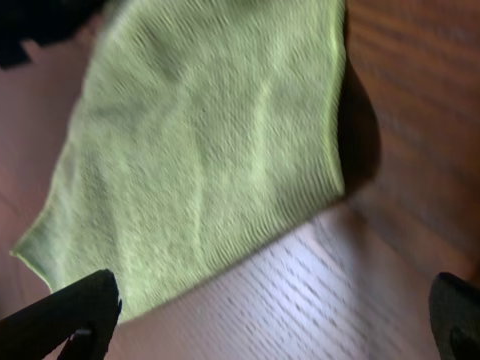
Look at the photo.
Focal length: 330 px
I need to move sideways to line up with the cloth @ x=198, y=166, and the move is 38mm to the left.
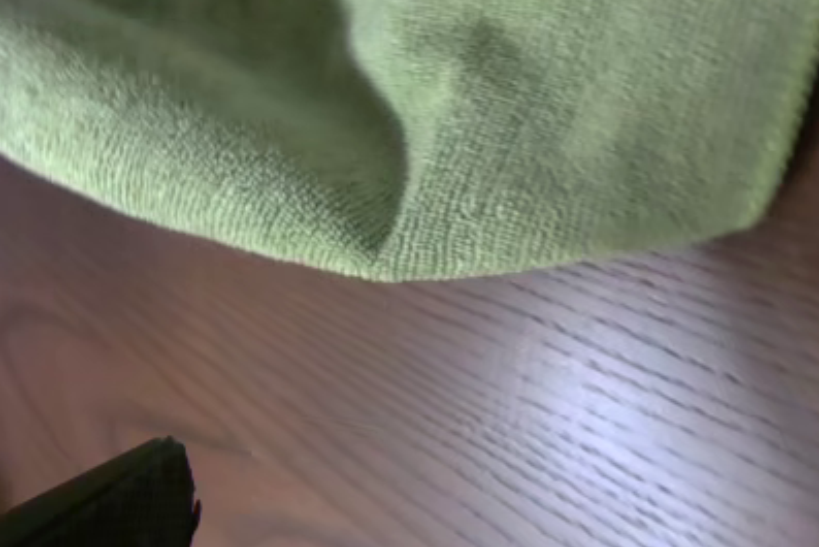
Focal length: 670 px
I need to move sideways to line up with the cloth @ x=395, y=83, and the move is 29mm to the left.
